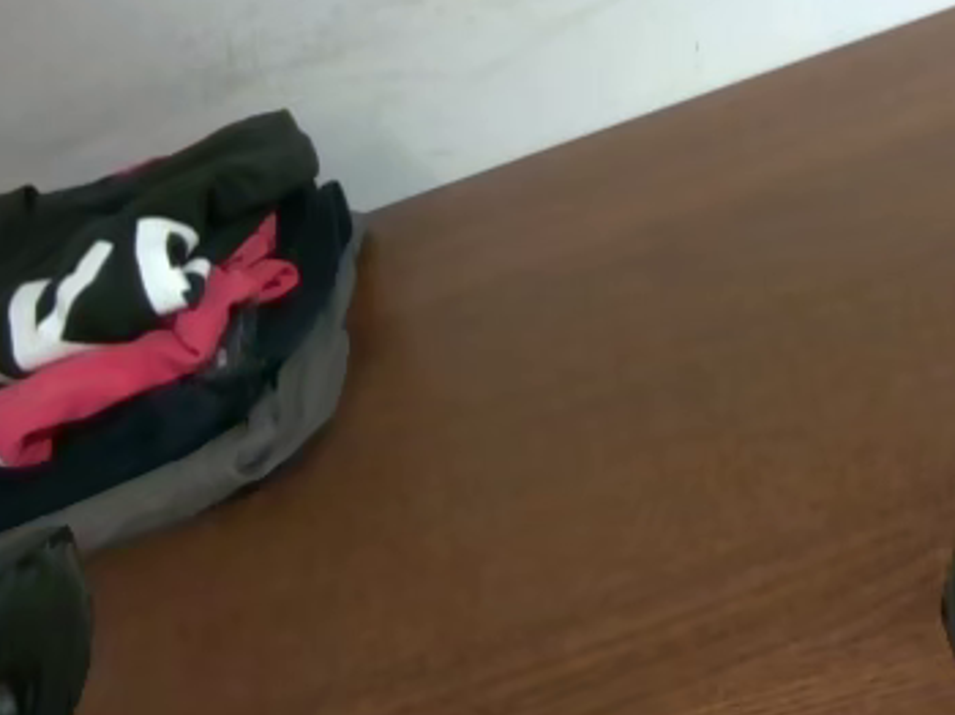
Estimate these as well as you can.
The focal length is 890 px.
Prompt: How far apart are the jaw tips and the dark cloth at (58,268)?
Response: ~38 cm.

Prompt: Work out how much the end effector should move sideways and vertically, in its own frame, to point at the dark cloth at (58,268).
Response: Left: 22 cm and down: 11 cm.

